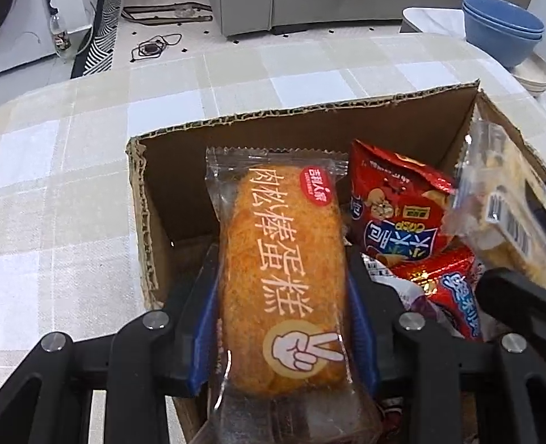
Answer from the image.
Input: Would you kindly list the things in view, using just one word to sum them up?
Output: Snacks
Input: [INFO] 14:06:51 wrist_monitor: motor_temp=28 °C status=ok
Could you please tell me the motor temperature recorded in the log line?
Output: 28 °C
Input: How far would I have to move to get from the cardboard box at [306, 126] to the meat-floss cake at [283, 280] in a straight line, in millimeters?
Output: 109
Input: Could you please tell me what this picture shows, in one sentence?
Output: A gripper is holding an orange-brown snack package with white Chinese writing over an open cardboard box of other packaged items.
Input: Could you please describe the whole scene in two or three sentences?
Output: An open cardboard box sits on a table with a pale checked covering, and it holds several shiny packets, some of them red. Black gripper fingers with blue inner pads are around a clear-edged package with an orange-brown front and a drawing of a hand making a V sign. Blue bowls can be seen at the upper right, and there are cables in the background.
